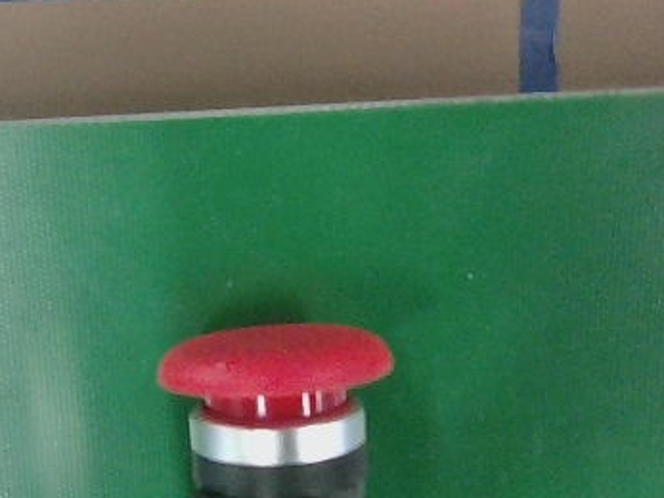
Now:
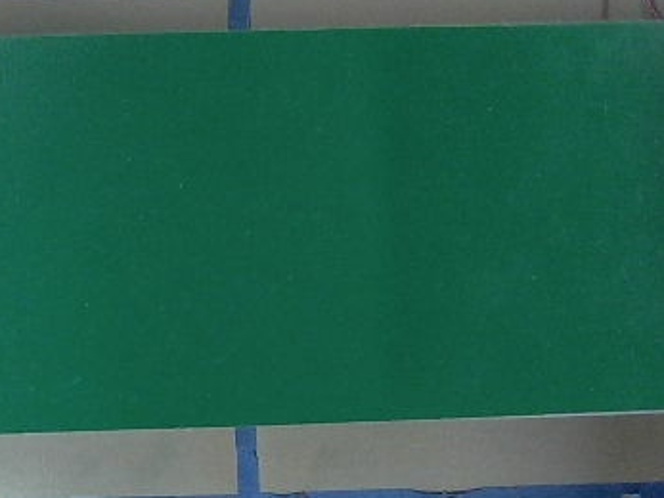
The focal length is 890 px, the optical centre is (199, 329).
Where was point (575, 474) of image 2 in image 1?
out of view
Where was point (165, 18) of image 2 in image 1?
[408, 28]
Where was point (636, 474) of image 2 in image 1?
out of view
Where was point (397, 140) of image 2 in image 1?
out of view
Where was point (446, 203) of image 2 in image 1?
out of view
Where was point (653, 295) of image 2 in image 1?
out of view
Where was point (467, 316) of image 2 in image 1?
out of view
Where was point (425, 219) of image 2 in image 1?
out of view
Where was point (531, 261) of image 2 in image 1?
out of view
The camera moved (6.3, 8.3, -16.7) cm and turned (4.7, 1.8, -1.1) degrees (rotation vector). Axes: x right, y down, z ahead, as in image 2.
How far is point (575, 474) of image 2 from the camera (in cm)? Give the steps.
In image 1: out of view, so can't triangulate
Depth by eye ≈ 41.7 cm
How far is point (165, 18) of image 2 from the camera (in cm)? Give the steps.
In image 1: (408, 28)
Lens distortion: small
Without the rotation = (408, 28) rotated by (-4.7, -1.8, 1.1) degrees = (379, 113)
Parallax in x = 379 - 165 = 214 px
Pixels from centre = 379 - 199 = 180 px
Depth = (focal length * move right - pixels from centre * move ahead) / parallax = (890 * 6.3 - 180 * (-16.7)) / 214 = (5607 - (-3006)) / 214 = 8613 / 214 = 40.2 cm
